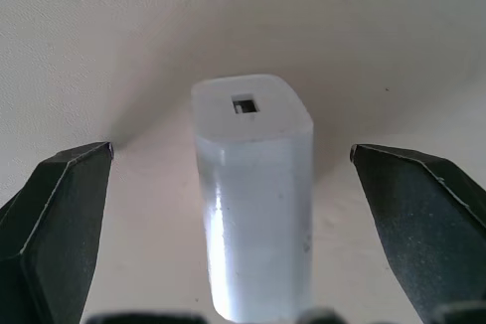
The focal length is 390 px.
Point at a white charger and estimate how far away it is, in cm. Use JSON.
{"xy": [253, 197], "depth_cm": 7.9}
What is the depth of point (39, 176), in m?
0.07
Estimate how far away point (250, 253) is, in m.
0.08
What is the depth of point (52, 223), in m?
0.07
